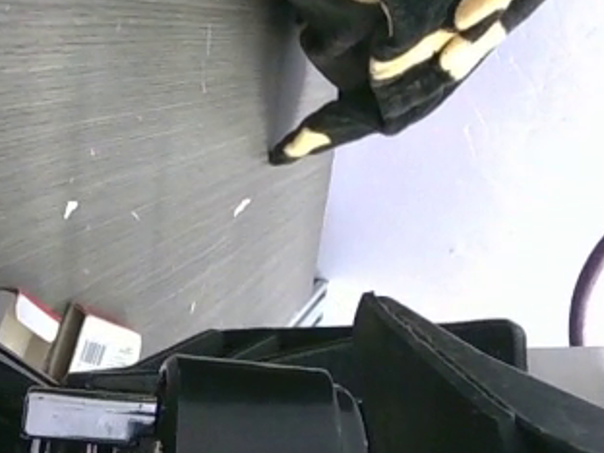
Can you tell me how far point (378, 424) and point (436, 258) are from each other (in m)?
0.726

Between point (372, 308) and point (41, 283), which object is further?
point (41, 283)

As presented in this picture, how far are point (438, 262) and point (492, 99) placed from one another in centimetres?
18.0

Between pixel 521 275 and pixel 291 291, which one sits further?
pixel 521 275

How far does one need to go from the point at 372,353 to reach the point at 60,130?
0.203 meters

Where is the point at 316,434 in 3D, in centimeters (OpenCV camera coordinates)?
(0.2, 3.4, 12.7)

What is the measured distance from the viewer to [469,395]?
0.315 ft

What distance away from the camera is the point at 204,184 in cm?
46.6

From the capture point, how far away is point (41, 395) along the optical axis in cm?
12.4

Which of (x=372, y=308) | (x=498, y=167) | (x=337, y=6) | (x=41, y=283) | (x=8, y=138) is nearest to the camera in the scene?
(x=372, y=308)

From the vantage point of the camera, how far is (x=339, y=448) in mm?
128

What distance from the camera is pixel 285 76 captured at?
22.95 inches

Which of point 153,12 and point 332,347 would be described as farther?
point 153,12

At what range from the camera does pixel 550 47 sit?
768 mm

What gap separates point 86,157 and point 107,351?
0.319ft

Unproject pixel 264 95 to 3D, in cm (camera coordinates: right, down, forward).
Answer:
(-2.8, -9.4, 54.5)

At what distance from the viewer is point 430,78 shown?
476mm

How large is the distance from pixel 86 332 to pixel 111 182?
7.0cm

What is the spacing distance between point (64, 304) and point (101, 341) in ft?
0.097

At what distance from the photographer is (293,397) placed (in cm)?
12.9

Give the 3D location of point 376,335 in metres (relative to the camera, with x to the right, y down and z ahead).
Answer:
(0.012, 0.019, 0.134)

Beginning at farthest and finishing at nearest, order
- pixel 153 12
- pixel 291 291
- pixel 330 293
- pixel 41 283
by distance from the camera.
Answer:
pixel 330 293 → pixel 291 291 → pixel 153 12 → pixel 41 283

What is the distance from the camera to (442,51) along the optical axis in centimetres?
45.9
